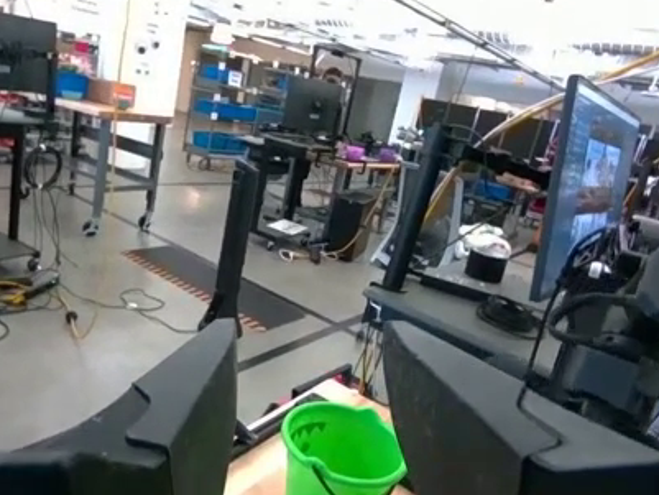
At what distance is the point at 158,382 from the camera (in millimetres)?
74

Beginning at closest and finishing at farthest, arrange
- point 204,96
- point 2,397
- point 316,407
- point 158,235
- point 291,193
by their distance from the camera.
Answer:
point 316,407 → point 2,397 → point 158,235 → point 291,193 → point 204,96

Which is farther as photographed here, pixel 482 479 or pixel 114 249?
pixel 114 249

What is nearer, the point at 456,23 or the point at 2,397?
the point at 2,397

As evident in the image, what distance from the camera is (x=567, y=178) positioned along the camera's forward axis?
1085 mm

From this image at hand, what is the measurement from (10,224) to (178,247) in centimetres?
134.4

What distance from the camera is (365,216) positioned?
5.017 metres

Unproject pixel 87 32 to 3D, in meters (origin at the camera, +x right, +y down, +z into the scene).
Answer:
(-2.300, -2.056, 4.817)

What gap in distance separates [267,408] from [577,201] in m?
1.744

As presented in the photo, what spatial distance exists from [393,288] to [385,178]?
423.5 centimetres

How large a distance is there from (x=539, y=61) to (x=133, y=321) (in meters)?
4.534

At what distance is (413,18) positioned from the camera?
213.41 inches

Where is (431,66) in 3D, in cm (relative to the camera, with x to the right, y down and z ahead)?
(100.6, -182.4, 553.1)

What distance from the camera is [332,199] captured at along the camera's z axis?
5.051 m

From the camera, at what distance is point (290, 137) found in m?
4.855

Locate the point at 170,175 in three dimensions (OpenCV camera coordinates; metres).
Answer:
(-1.830, -0.828, 5.926)

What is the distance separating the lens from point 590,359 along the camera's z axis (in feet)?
1.370

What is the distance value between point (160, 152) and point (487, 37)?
3304 millimetres

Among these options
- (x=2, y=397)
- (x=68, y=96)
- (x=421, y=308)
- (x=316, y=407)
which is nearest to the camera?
(x=316, y=407)

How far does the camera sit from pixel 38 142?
3.169 m

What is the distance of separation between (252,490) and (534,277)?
68.1 cm

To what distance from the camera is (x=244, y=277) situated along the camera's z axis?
4027mm

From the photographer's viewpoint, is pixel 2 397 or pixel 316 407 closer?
pixel 316 407
